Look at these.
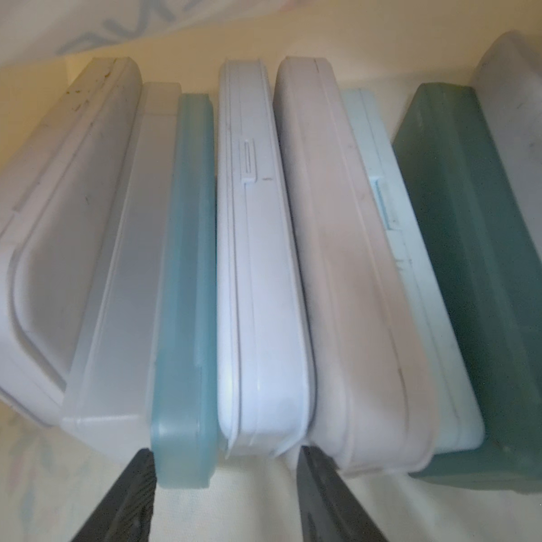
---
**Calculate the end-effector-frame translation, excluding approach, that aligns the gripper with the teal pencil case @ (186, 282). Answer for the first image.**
0.6 inches to the left, 1.6 inches up.

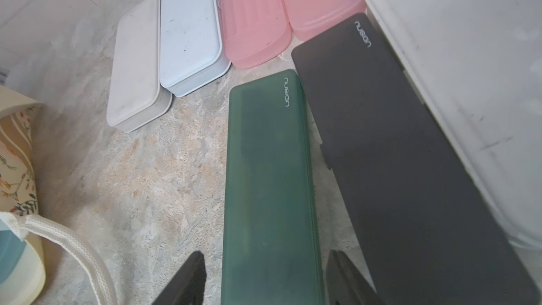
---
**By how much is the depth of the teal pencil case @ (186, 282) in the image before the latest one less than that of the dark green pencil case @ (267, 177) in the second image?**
2.7 inches.

